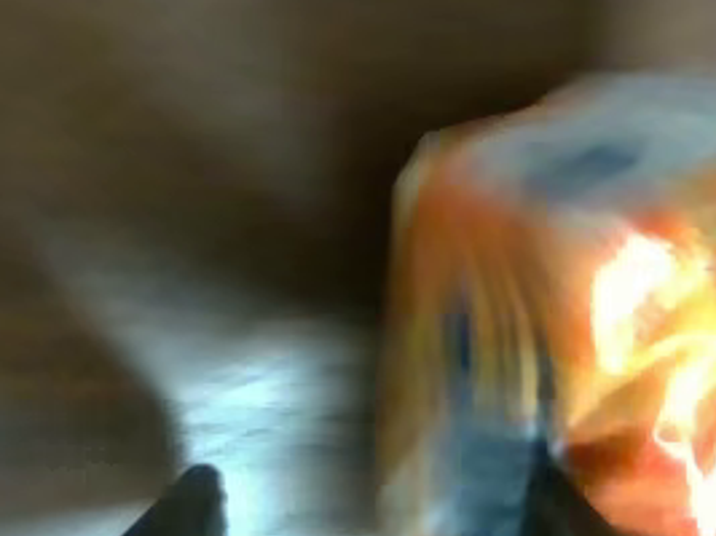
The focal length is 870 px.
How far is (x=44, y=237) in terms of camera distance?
0.278ft

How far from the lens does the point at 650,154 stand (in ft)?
0.296

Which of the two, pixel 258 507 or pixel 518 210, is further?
pixel 258 507

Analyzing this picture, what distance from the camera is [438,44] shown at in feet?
0.329

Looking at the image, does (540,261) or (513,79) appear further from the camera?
(513,79)

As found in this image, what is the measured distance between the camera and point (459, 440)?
0.093 metres

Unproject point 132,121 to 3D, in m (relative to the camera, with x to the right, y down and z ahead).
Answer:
(-0.022, -0.014, 0.085)

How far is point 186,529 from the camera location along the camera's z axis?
0.081 m

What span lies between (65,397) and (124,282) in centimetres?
1.4

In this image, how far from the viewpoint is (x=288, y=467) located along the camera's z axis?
11.4 cm

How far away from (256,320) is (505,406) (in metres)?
0.031

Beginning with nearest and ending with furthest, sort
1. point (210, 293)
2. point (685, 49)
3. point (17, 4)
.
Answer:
point (17, 4), point (210, 293), point (685, 49)

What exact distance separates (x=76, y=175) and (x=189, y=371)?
1.07 inches

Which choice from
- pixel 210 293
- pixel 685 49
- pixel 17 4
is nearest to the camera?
pixel 17 4

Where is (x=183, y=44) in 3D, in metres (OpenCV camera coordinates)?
(-0.017, -0.022, 0.085)

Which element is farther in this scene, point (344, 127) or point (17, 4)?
point (344, 127)

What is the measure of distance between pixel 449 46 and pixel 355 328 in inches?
1.44

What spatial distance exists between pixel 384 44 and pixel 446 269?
0.027 meters

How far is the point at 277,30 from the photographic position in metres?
0.090

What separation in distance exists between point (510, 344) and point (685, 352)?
0.061 ft

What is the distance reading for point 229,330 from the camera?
0.101m

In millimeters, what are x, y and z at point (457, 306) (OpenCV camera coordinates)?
(10, 4, 90)

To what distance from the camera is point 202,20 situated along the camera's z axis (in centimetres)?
8.5
